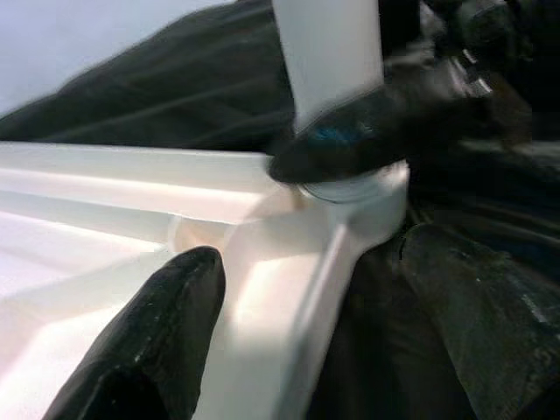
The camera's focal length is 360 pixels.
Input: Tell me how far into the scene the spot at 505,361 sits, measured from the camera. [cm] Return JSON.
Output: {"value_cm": 6.3}
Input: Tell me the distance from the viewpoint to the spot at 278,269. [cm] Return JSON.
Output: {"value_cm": 16.2}
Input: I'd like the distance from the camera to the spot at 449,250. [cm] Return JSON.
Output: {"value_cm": 8.2}
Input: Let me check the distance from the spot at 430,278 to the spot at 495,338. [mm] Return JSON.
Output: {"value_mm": 25}
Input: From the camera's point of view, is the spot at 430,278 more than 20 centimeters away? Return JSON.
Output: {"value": false}
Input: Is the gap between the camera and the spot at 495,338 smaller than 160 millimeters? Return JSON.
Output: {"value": true}
